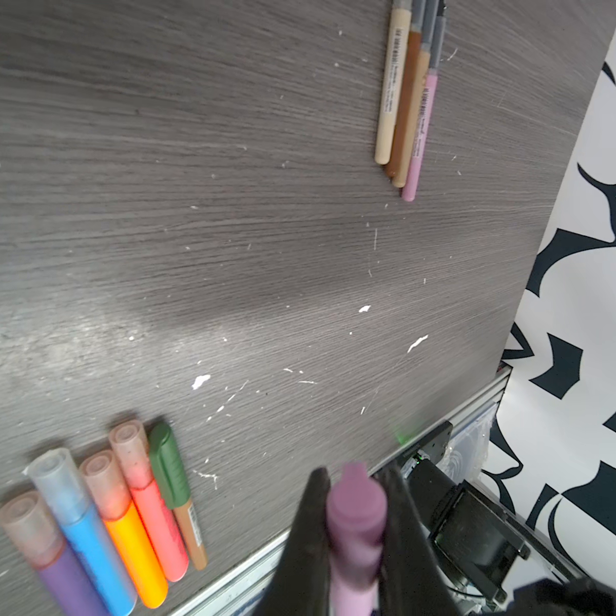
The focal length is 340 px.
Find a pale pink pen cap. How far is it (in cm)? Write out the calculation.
Location: (26, 518)
Endpoints: (13, 499), (53, 561)
Size in pixels = √((53 − 13)² + (561 − 499)²) = 74 px
Physical size ≈ 3.6 cm
Distance from the camera = focal length × physical size ÷ size in pixels = 340 × 3.6 ÷ 74 = 16.5 cm
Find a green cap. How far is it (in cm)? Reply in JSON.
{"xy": [166, 460], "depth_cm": 19.3}
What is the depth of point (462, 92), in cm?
27.4
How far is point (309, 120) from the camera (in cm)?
19.3
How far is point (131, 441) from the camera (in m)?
0.177
